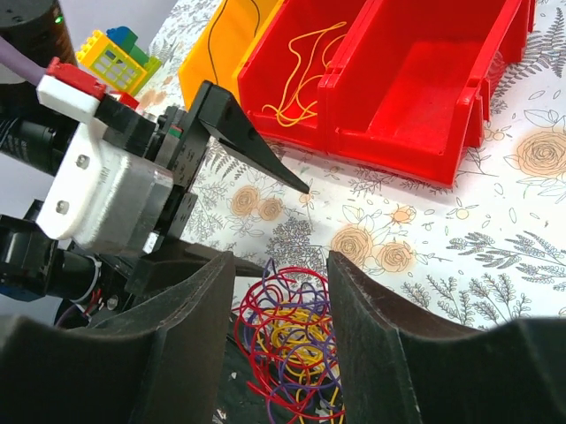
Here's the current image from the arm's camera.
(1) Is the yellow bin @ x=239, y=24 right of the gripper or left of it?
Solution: Left
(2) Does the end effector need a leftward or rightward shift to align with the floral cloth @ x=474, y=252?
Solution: Right
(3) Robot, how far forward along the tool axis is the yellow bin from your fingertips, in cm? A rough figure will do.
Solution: About 43 cm
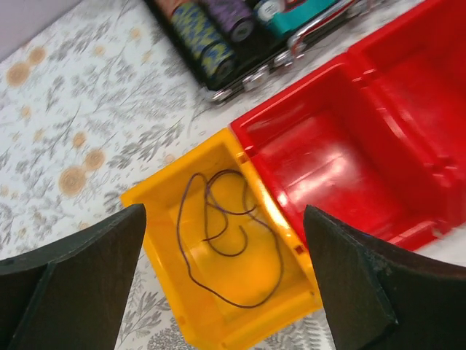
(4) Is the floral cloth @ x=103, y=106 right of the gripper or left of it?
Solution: Left
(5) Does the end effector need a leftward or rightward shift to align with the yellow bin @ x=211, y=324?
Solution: Left
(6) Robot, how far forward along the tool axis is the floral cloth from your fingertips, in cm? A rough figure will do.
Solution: About 24 cm
